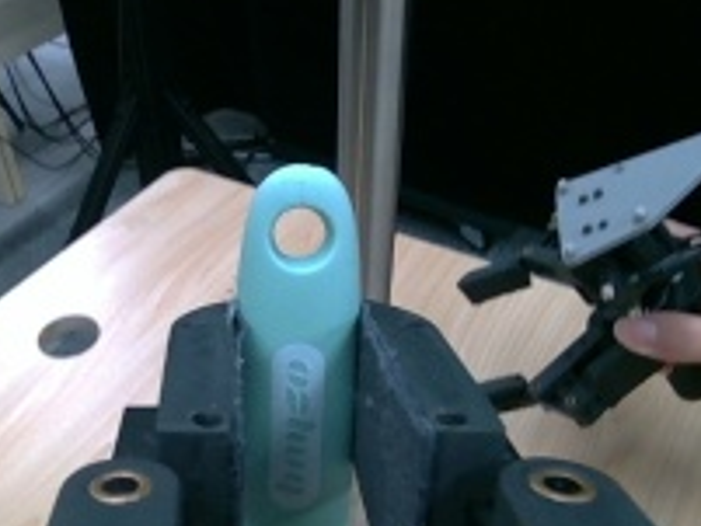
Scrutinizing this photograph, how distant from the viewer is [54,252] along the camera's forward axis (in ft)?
5.214

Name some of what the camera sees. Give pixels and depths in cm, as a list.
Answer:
- pale green spatula (294, 430): 11.1 cm

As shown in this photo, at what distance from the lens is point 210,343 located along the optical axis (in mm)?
94

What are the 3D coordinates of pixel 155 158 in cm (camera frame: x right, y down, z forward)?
(-42.1, -22.5, 160.1)

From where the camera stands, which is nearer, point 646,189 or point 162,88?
point 646,189

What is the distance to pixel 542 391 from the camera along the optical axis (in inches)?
16.63

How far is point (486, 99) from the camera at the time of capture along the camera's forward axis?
144.3cm

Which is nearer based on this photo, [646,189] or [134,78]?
[646,189]

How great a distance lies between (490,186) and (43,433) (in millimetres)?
1184

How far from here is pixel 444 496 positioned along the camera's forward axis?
7.9 cm

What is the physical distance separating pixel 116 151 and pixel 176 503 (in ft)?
4.788

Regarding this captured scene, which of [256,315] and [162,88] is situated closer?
[256,315]

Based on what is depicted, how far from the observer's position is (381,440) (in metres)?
0.093

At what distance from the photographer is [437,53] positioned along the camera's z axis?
143.9cm

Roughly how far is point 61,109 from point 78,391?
1.524 meters

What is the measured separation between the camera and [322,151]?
1740 millimetres

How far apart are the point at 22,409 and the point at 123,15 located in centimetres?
109.1

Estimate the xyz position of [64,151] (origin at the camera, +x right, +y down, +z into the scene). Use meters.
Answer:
(-0.747, -0.295, 1.911)
